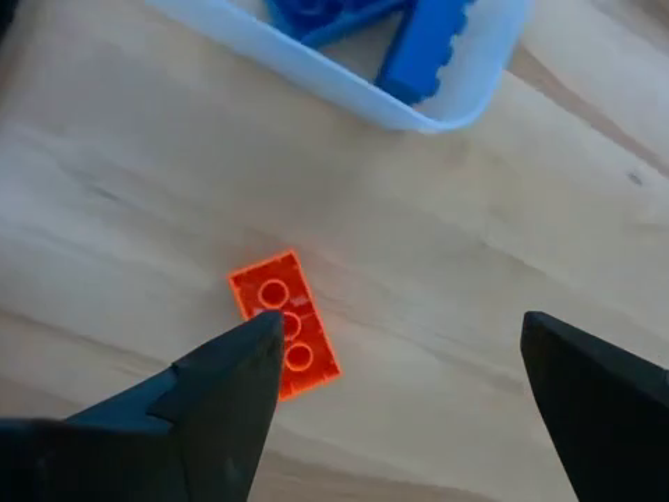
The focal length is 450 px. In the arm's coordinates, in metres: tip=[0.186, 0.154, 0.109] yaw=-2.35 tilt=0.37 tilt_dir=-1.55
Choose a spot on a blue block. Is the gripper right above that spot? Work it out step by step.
Blue block: pixel (434, 21)
Going straight down, the gripper lands at: (329, 273)
Gap right in the picture ≈ 0.040 m
Gap up in the picture ≈ 0.111 m
Picture right, in the arm's axes = (cos(yaw), sin(yaw)) = (cos(-2.35), sin(-2.35)) = (-0.703, -0.711)
Picture up, in the arm's axes = (-sin(yaw), cos(yaw)) = (0.711, -0.703)
Move = gap right × picture right + gap up × picture up = 0.040 × (-0.703, -0.711) + 0.111 × (0.711, -0.703) = (0.051, -0.106) m
Target = tip + move = (0.186, 0.154) + (0.051, -0.106) = (0.237, 0.048) m
Distance to move = √(0.051² + (-0.106)²) = 0.118 m
Lined up (within 0.02 m)? 0.118 ≥ 0.02, so no
